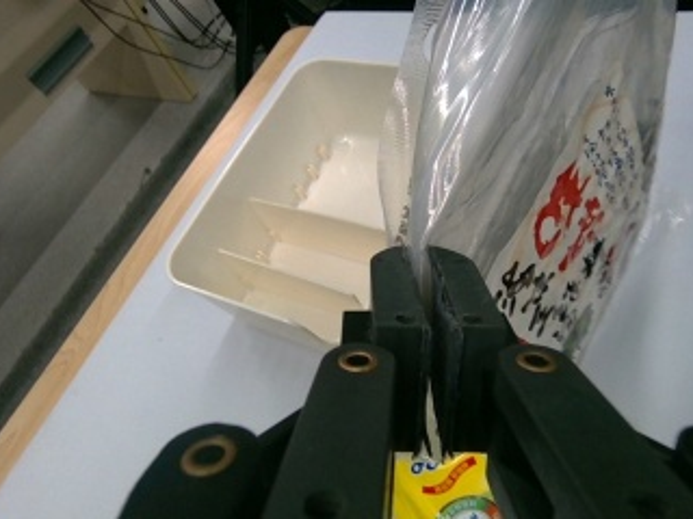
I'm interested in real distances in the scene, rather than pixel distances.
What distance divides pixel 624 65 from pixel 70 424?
457 mm

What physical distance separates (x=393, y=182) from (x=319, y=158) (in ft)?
1.144

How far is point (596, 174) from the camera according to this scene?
0.504 ft

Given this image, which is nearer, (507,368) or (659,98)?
(507,368)

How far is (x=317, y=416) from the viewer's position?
0.061 m

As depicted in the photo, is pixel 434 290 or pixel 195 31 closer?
pixel 434 290

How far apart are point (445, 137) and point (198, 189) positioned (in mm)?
480

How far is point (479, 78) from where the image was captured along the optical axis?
97 mm

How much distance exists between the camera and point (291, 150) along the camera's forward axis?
0.428m

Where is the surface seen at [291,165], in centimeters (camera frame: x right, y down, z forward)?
(-5.0, -8.6, 43.2)

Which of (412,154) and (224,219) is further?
(224,219)

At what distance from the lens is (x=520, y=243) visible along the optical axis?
133mm

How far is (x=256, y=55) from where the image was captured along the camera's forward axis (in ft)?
5.072

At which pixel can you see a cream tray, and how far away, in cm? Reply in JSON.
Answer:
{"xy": [267, 189], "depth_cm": 41.1}

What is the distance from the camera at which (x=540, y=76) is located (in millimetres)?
107

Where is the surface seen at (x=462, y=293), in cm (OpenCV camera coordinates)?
(2.1, 0.6, 8.6)

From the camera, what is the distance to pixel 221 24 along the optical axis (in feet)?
5.846

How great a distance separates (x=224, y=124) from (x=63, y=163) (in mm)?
1426
